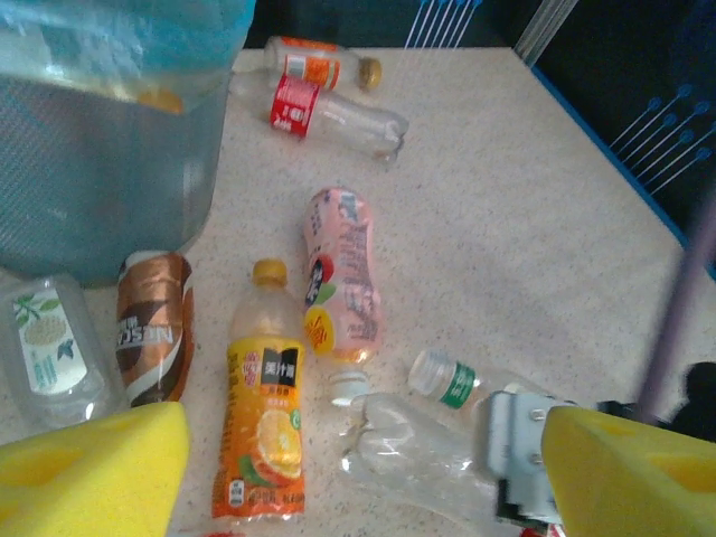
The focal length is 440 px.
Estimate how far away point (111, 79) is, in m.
0.193
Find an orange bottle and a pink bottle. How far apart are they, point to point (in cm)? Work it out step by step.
Orange bottle: at (260, 478), depth ≈ 28.4 cm
Pink bottle: at (344, 313), depth ≈ 35.8 cm
Offset in the image plane ≈ 11.3 cm
Depth offset = 35.8 − 28.4 = 7.4 cm
Straight-line distance = √(offset in the image plane² + depth offset²) = √(11.3² + 7.4²) = 13.5 cm
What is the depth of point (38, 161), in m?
0.240
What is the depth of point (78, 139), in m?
0.236
